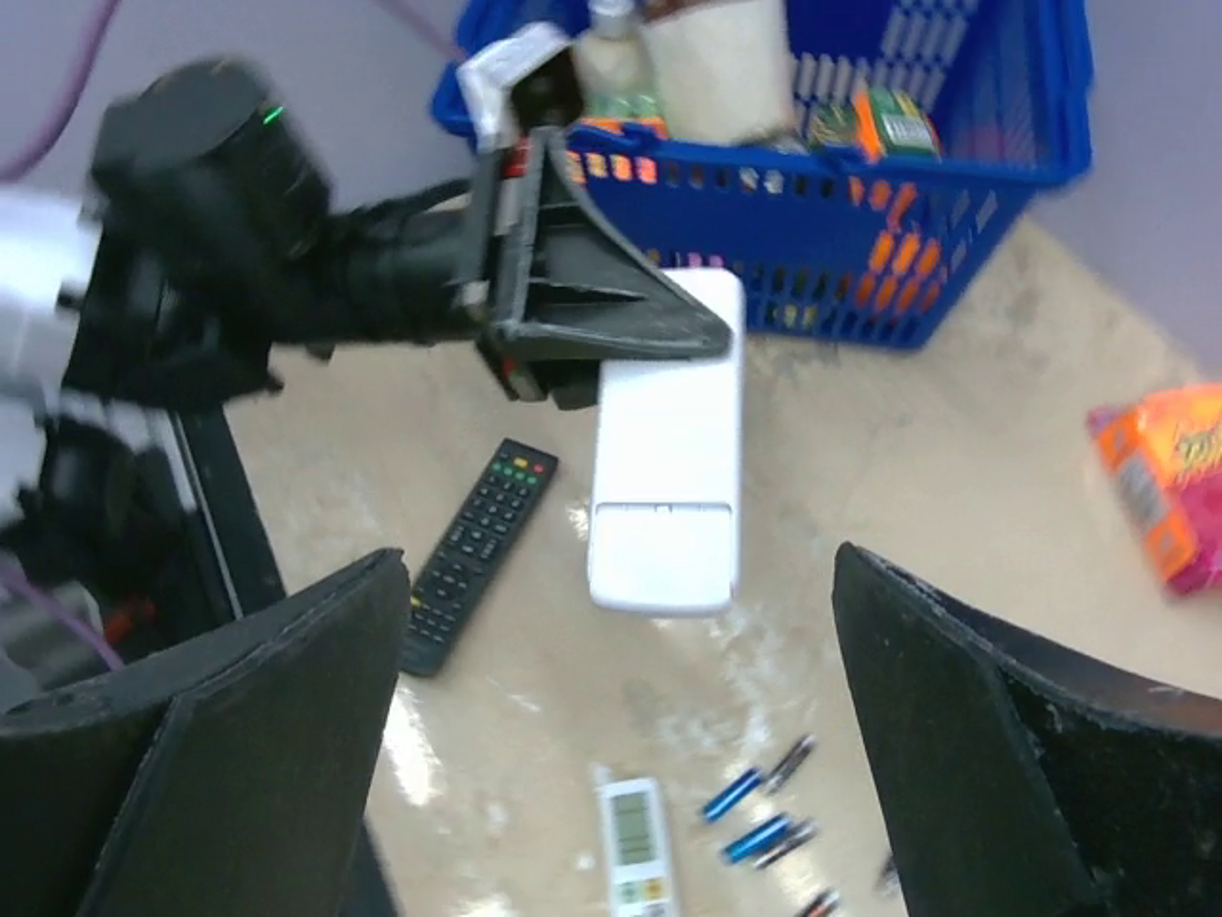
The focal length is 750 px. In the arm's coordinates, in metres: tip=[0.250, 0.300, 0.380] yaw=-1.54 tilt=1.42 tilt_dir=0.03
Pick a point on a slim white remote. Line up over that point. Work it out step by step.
Slim white remote: at (634, 839)
Spot straight below the gripper: (629, 797)
Offset right in the image ≈ 0.003 m
Offset up in the image ≈ -0.023 m
Image right, in the arm's axes = (cos(yaw), sin(yaw)) = (cos(-1.54), sin(-1.54)) = (0.031, -1.000)
Image up, in the arm's axes = (-sin(yaw), cos(yaw)) = (1.000, 0.031)
Move = offset right · image right + offset up · image up = 0.003 · (0.031, -1.000) + (-0.023) · (1.000, 0.031) = (-0.023, -0.004) m
Goal = tip + move = (0.250, 0.300) + (-0.023, -0.004) = (0.227, 0.296) m
Distance to move = √((-0.023)² + (-0.004)²) = 0.023 m
Already lined up (within 0.02 m)? 0.023 ≥ 0.02, so no
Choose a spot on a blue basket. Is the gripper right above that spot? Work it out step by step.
Blue basket: at (850, 249)
Spot straight below the gripper: (629, 797)
Offset right in the image ≈ 0.150 m
Offset up in the image ≈ 0.325 m
Image right, in the arm's axes = (cos(yaw), sin(yaw)) = (cos(-1.54), sin(-1.54)) = (0.031, -1.000)
Image up, in the arm's axes = (-sin(yaw), cos(yaw)) = (1.000, 0.031)
Move = offset right · image right + offset up · image up = 0.150 · (0.031, -1.000) + 0.325 · (1.000, 0.031) = (0.330, -0.140) m
Goal = tip + move = (0.250, 0.300) + (0.330, -0.140) = (0.580, 0.160) m
Distance to move = √(0.330² + (-0.140)²) = 0.358 m
Lined up (within 0.02 m)? 0.358 ≥ 0.02, so no
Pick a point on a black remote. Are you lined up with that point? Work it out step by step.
Black remote: at (478, 543)
Spot straight below the gripper: (629, 797)
Offset right in the image ≈ -0.105 m
Offset up in the image ≈ 0.164 m
Image right, in the arm's axes = (cos(yaw), sin(yaw)) = (cos(-1.54), sin(-1.54)) = (0.031, -1.000)
Image up, in the arm's axes = (-sin(yaw), cos(yaw)) = (1.000, 0.031)
Move = offset right · image right + offset up · image up = -0.105 · (0.031, -1.000) + 0.164 · (1.000, 0.031) = (0.161, 0.110) m
Goal = tip + move = (0.250, 0.300) + (0.161, 0.110) = (0.411, 0.410) m
Distance to move = √(0.161² + 0.110²) = 0.195 m
Lined up (within 0.02 m)? 0.195 ≥ 0.02, so no
